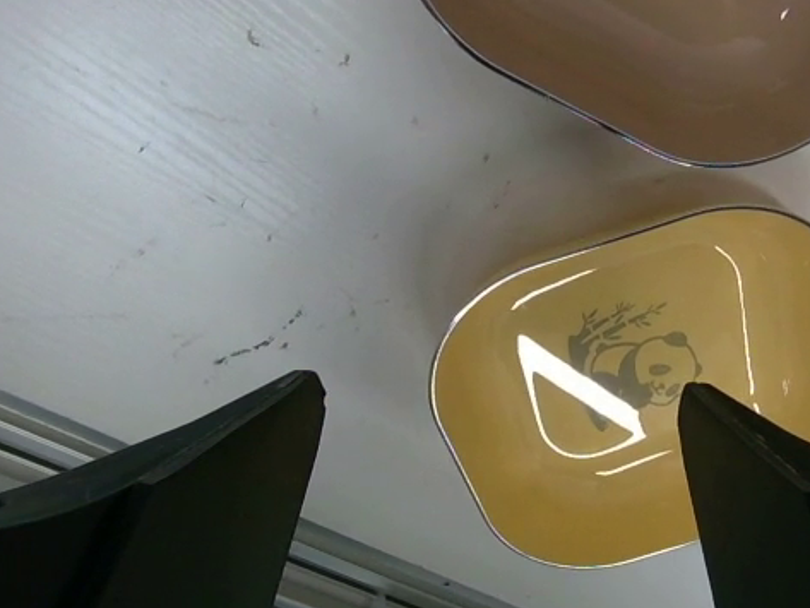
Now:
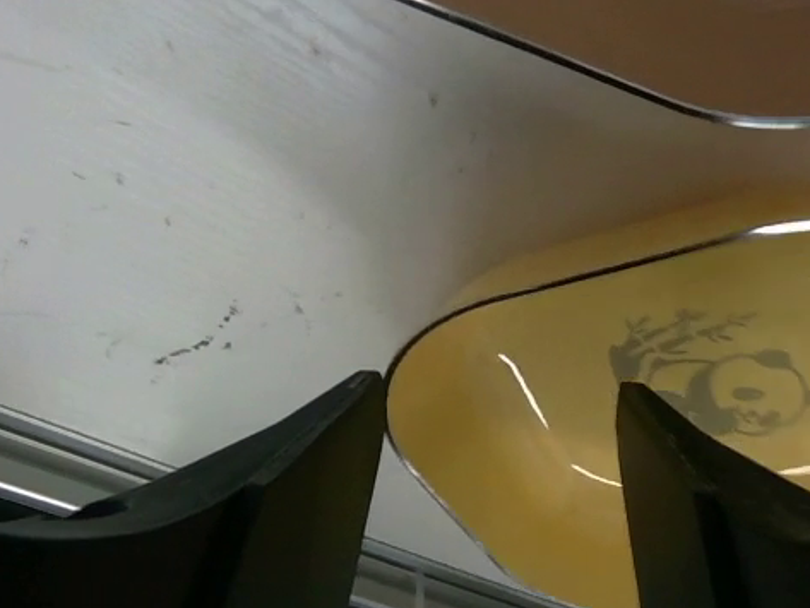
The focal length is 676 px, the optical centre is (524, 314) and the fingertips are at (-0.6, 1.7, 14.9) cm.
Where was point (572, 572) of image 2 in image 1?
[548, 534]
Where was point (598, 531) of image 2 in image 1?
[560, 496]
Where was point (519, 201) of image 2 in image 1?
[530, 228]
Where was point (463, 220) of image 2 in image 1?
[490, 242]
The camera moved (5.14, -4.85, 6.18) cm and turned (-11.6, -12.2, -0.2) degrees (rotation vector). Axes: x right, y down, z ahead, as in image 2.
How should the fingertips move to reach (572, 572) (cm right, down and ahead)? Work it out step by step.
In image 1: (548, 534)
Lens distortion: small
Corrected for the turn = (548, 534) rotated by (11.6, 12.2, 0.2) degrees = (691, 394)
Disparity in y = 394 − 572 = -178 px
Pixels from centre = 394 − 314 = 80 px
Depth = (focal length × move down − pixels from centre × move ahead) / disparity = (676 × (-4.85) − 80 × 6.18) / (-178) = (-3278.6 − 494.4) / (-178) = -3773 / (-178) = 21.2 cm
Right of the camera = (x − centre x) × depth / focal length = (572 − 524) × 21.2 / 676 = 1.5 cm
Down from the camera = (y − centre y) × depth / focal length = (572 − 314) × 21.2 / 676 = 8.1 cm
From the fingertips = (right, down, depth) − fingertips = (1.5, 8.1, 21.2) − (-0.6, 1.7, 14.9) = (2.1, 6.4, 6.3) cm
Is that point where the fingertips would close? no
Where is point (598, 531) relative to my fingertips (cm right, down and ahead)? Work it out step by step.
In image 1: (560, 496)
Lens distortion: small
Corrected for the turn = (560, 496) rotated by (11.6, 12.2, 0.2) degrees = (705, 359)
Disparity in y = 359 − 531 = -172 px
Pixels from centre = 359 − 314 = 45 px
Depth = (focal length × move down − pixels from centre × move ahead) / disparity = (676 × (-4.85) − 45 × 6.18) / (-172) = (-3278.6 − 278.1) / (-172) = -3556.7 / (-172) = 20.7 cm
Right of the camera = (x − centre x) × depth / focal length = (598 − 524) × 20.7 / 676 = 2.3 cm
Down from the camera = (y − centre y) × depth / focal length = (531 − 314) × 20.7 / 676 = 6.6 cm
From the fingertips = (right, down, depth) − fingertips = (2.3, 6.6, 20.7) − (-0.6, 1.7, 14.9) = (2.9, 4.9, 5.8) cm
Is that point where the fingertips would close? no
